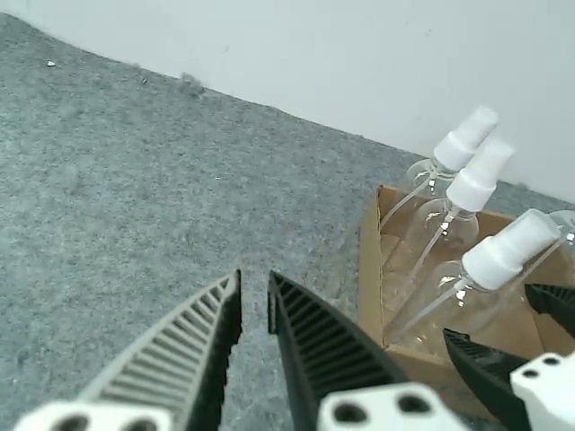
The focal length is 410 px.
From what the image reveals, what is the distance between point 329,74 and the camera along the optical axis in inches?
21.39

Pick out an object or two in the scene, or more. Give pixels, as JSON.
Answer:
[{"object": "plain white wall", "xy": [359, 54]}]

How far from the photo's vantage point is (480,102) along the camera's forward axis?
1.732ft

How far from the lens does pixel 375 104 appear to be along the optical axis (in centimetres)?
56.2
